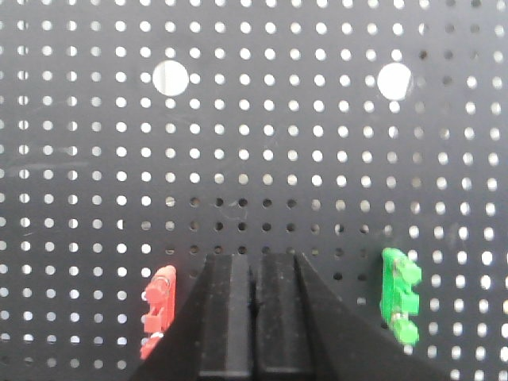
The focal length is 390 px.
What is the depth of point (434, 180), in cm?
26.2
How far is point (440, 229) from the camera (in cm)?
26.3
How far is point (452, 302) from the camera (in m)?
0.265
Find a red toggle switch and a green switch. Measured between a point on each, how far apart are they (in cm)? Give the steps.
Red toggle switch: pixel (159, 291), depth ~ 23.2 cm
Green switch: pixel (401, 271), depth ~ 23.3 cm
Offset in the image plane ~ 14.3 cm
Depth offset = 23.3 - 23.2 = 0.1 cm
Total distance = sqrt(offset in the image plane**2 + depth offset**2) = sqrt(14.3**2 + 0.1**2) = 14.3 cm
